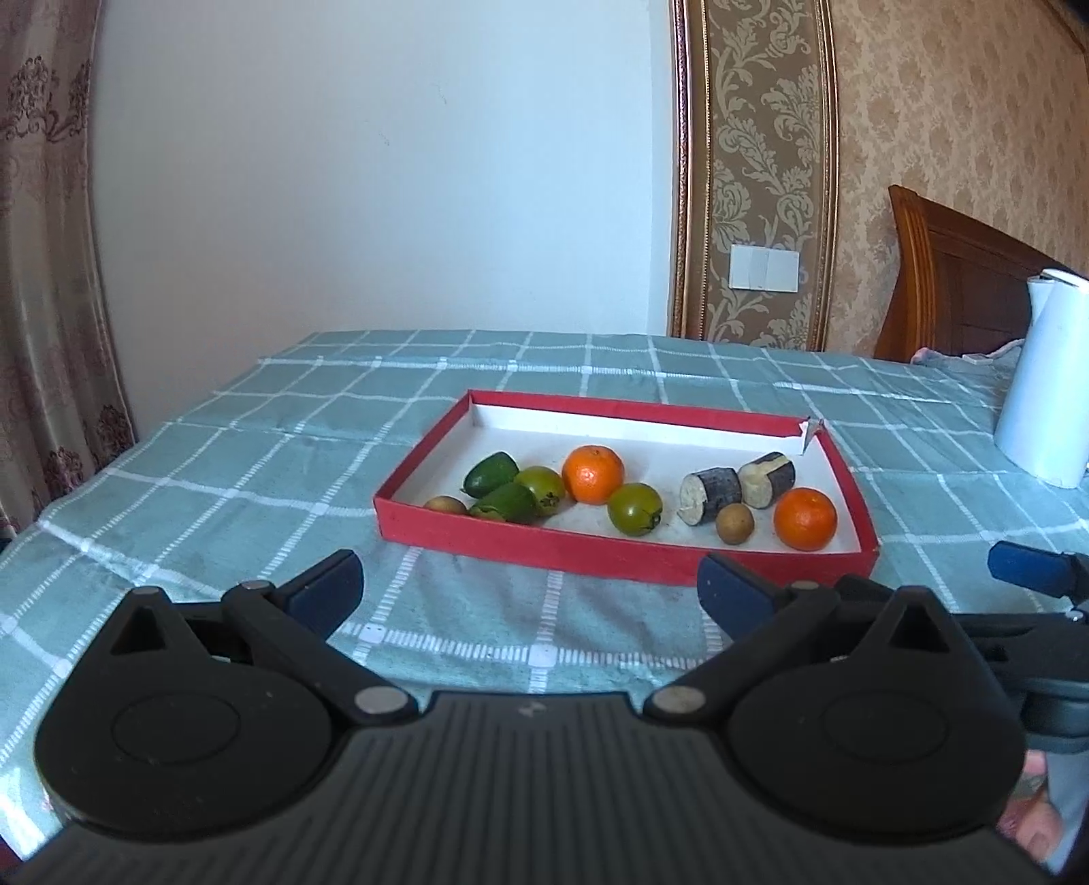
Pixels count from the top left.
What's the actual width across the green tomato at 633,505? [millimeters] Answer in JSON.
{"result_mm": 34}
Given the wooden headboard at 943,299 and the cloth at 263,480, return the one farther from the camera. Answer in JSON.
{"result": "wooden headboard"}
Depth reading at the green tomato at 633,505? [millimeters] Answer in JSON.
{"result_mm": 310}
